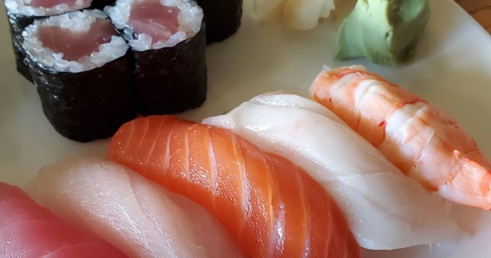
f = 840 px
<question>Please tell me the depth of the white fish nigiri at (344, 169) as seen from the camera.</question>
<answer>Approximately 20.4 centimeters.</answer>
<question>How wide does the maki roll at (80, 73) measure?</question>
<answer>2.6 centimeters or so.</answer>
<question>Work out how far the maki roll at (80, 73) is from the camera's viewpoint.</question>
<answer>The depth is 21.8 centimeters.</answer>
